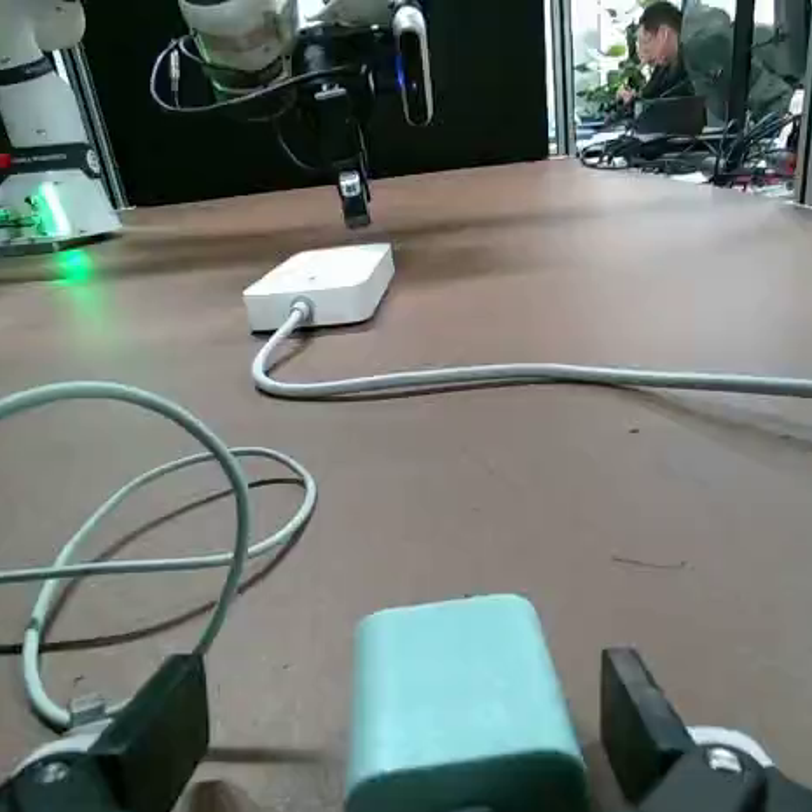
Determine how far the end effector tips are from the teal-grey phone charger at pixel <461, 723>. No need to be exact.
About 39 mm.
